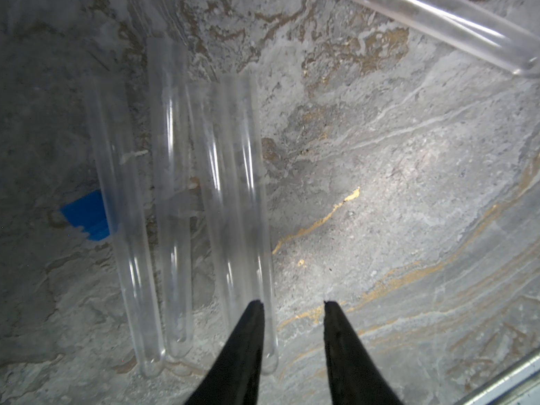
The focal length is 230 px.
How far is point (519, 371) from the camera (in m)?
0.150
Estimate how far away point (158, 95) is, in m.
0.107
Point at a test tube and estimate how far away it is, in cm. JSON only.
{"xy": [107, 114], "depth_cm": 10.9}
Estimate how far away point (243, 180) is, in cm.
11.7
